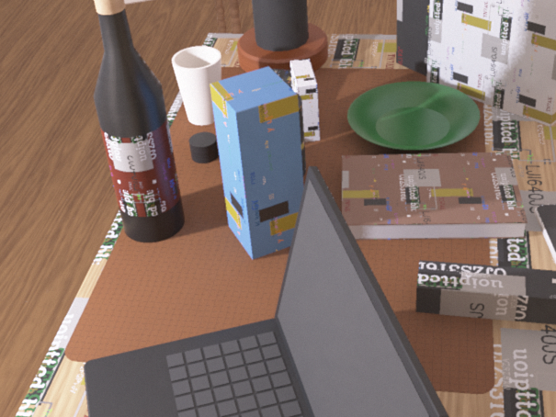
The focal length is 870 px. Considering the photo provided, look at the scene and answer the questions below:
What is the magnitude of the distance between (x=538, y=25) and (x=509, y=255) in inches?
12.70

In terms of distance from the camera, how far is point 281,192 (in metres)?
0.96

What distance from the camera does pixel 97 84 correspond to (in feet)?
3.07

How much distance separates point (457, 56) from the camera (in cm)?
122.5

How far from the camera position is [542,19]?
1.10 metres

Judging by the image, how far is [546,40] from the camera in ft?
3.65

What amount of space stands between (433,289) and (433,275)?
0.82 inches

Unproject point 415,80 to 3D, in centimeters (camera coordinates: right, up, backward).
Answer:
(20.5, 19.1, -129.8)

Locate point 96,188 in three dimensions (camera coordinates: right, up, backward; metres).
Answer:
(-0.541, 0.059, -2.564)

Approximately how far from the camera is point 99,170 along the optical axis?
2.64m

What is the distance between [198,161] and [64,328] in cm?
32.6

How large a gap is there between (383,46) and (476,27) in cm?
23.7

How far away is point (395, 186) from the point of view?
1.05m

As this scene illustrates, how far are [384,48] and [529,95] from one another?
0.961ft

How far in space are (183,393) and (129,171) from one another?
0.27m

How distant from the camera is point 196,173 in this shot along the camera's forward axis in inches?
45.13

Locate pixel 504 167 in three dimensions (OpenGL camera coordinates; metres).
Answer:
(0.276, 0.050, -1.068)

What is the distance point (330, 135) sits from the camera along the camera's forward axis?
119.5cm
